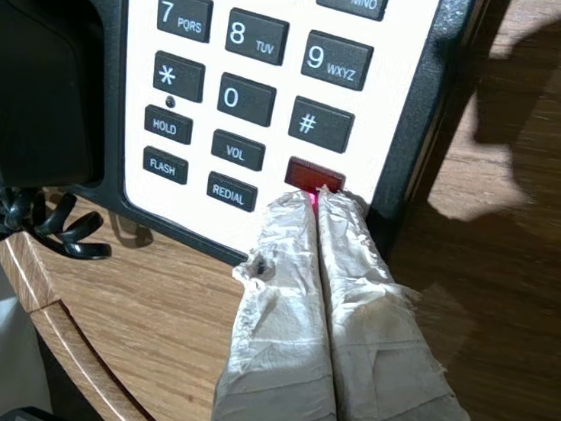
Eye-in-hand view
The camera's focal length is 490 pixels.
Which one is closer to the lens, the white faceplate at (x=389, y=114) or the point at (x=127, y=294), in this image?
The white faceplate at (x=389, y=114) is nearer the lens.
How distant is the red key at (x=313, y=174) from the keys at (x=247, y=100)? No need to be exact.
24 millimeters or so.
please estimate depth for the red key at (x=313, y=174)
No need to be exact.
Looks like 122 millimeters.
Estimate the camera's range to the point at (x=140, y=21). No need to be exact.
Close to 124 millimeters.
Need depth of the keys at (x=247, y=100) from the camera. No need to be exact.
I'd estimate 120 millimeters.
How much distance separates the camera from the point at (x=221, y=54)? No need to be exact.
It's about 119 millimeters away.
